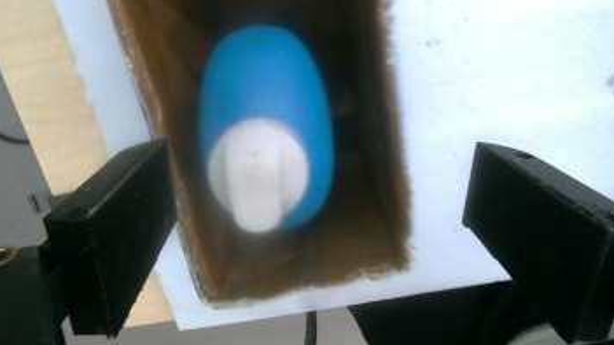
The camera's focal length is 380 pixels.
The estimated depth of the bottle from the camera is 0.131 meters.
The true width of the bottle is 0.050 meters.
